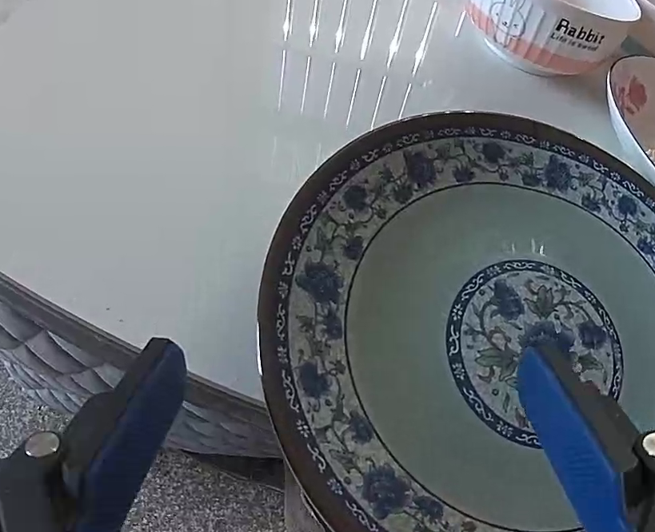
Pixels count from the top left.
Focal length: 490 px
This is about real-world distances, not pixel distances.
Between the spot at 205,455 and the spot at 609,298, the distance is 745 mm.
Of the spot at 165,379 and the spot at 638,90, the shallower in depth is the spot at 165,379.
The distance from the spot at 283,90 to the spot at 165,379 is 168 mm.
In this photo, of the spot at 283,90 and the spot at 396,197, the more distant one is the spot at 283,90.
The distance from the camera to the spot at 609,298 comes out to 176 mm.
